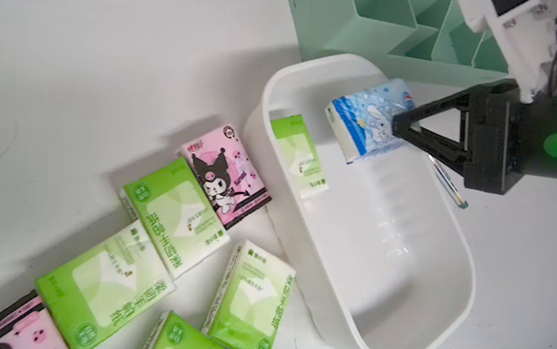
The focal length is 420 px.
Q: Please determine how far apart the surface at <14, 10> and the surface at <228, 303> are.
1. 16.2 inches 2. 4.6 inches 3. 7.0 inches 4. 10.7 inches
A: 4. 10.7 inches
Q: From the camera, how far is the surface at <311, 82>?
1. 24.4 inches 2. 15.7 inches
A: 2. 15.7 inches
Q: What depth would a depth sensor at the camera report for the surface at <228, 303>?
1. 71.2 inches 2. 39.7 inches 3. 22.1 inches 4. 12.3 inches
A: 4. 12.3 inches
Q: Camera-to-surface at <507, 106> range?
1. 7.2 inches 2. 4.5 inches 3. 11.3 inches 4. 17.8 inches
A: 3. 11.3 inches
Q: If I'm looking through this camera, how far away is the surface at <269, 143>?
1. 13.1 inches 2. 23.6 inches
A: 1. 13.1 inches
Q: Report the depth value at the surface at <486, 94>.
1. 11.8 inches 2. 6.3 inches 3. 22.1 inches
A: 1. 11.8 inches
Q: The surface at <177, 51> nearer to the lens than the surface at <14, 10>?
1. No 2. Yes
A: 1. No
